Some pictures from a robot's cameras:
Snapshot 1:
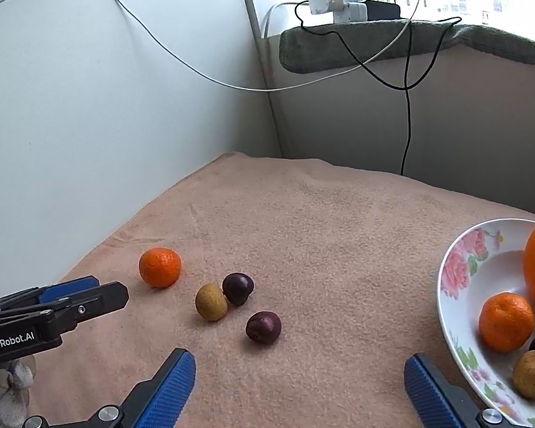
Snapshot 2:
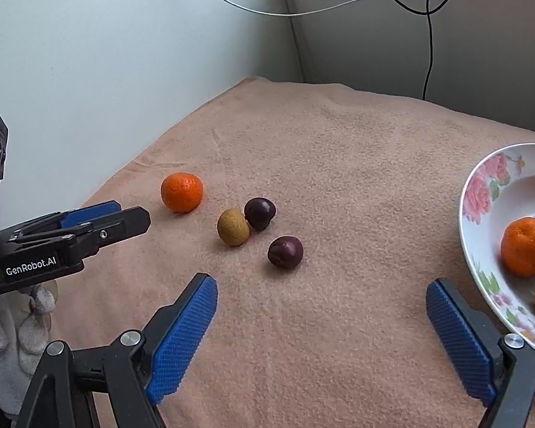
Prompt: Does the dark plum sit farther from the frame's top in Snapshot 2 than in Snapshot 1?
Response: No.

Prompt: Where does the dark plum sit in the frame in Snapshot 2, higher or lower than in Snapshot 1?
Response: Higher.

